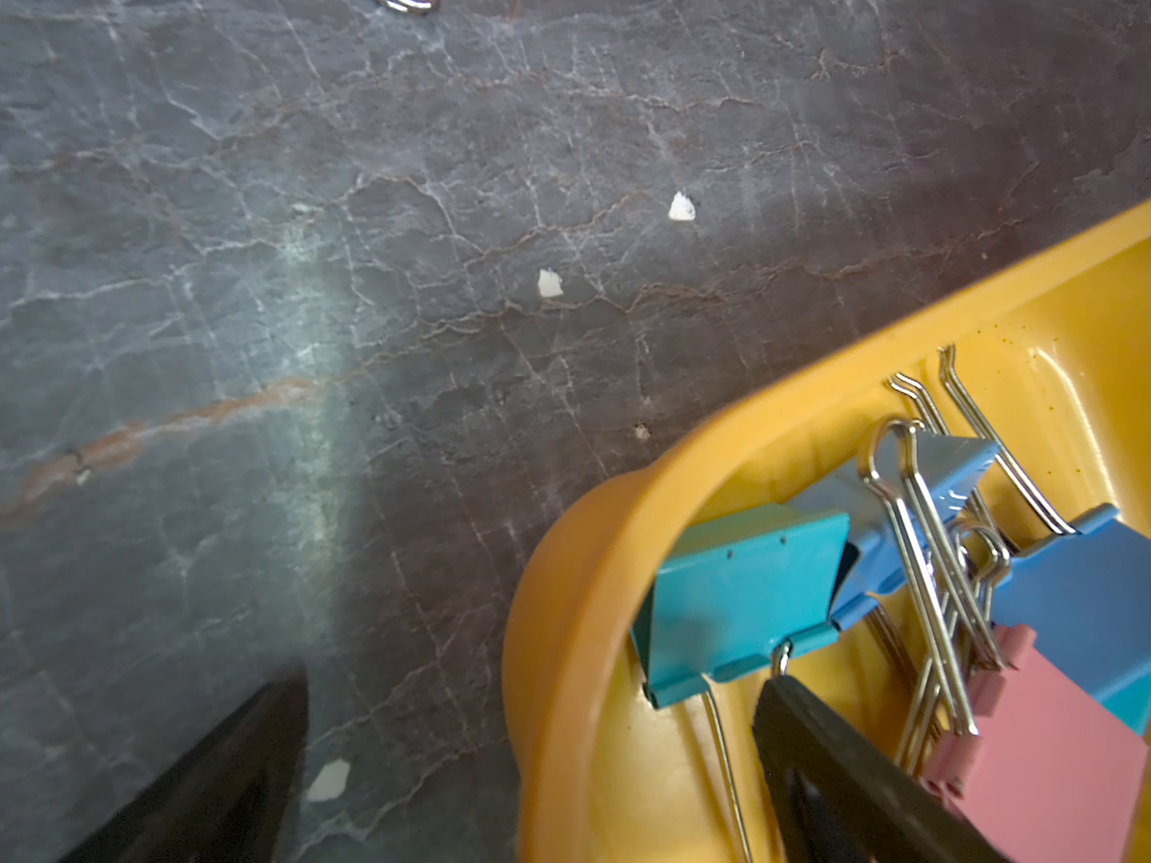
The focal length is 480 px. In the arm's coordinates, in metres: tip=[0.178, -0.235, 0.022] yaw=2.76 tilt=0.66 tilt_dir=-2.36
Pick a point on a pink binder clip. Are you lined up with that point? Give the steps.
Pink binder clip: at (1044, 780)
Spot straight below the gripper: (506, 669)
Offset right in the picture ≈ 0.113 m
Offset up in the picture ≈ -0.022 m
Picture right, in the arm's axes = (cos(yaw), sin(yaw)) = (cos(2.76), sin(2.76)) = (-0.928, 0.372)
Picture up, in the arm's axes = (-sin(yaw), cos(yaw)) = (-0.372, -0.928)
Move = offset right * picture right + offset up * picture up = 0.113 * (-0.928, 0.372) + (-0.022) * (-0.372, -0.928) = (-0.097, 0.062) m
New position = tip + move = (0.178, -0.235) + (-0.097, 0.062) = (0.081, -0.173) m
Distance to move = sqrt((-0.097)^2 + 0.062^2) = 0.115 m
Lined up (within 0.02 m)? 0.115 >= 0.02, so no
